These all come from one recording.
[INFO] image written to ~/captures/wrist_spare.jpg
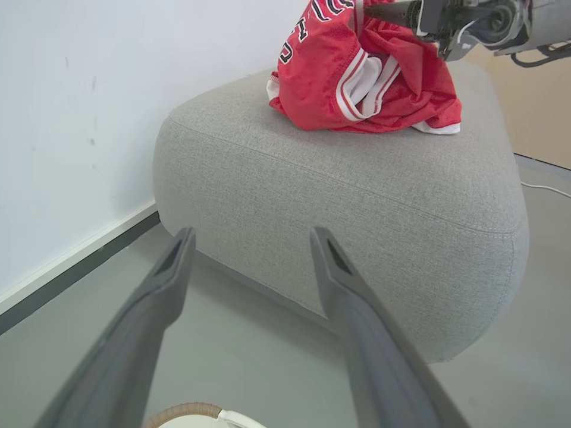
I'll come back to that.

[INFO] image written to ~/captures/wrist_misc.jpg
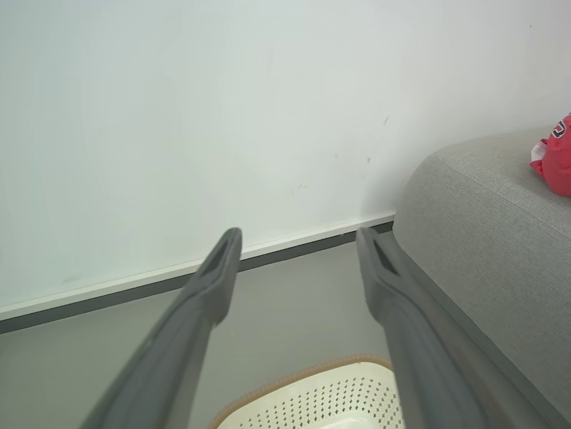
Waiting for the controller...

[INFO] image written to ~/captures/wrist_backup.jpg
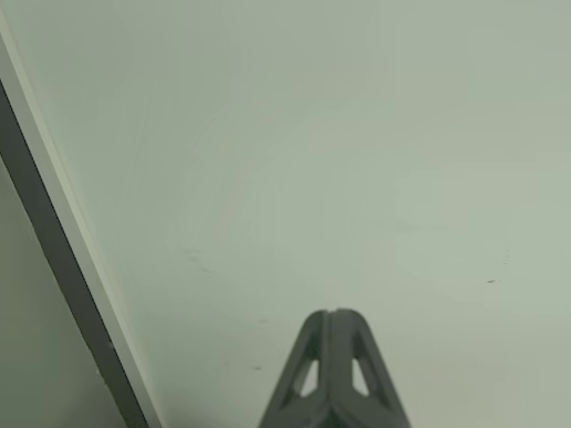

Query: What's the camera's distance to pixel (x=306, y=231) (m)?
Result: 0.662 m
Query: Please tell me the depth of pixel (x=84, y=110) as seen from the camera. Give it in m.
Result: 0.630 m
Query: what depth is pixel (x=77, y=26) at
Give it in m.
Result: 0.590 m
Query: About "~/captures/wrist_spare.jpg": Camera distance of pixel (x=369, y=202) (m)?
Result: 0.346 m
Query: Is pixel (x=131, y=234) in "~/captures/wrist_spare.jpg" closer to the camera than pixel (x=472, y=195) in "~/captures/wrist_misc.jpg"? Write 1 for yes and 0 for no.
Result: 0
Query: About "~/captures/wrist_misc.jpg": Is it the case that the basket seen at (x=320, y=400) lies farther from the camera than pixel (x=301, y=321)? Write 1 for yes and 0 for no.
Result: 0
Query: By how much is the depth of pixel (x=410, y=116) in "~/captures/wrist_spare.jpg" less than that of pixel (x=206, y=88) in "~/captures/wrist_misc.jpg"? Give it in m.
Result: 0.090 m
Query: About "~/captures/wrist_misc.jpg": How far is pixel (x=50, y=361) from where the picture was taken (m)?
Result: 0.548 m
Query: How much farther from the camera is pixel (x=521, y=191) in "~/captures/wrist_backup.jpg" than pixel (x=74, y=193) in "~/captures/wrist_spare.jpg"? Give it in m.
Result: 0.148 m
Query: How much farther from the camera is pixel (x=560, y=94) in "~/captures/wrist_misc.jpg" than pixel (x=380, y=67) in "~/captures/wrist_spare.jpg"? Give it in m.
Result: 0.417 m
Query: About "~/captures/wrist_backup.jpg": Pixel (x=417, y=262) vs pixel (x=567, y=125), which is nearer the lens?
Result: Pixel (x=567, y=125)
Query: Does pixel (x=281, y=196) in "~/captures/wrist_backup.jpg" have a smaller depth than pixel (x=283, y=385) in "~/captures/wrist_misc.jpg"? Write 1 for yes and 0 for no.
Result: 0
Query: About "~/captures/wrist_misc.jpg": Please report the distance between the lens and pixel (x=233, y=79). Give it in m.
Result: 0.474 m
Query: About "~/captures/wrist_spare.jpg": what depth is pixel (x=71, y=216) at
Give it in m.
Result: 0.463 m
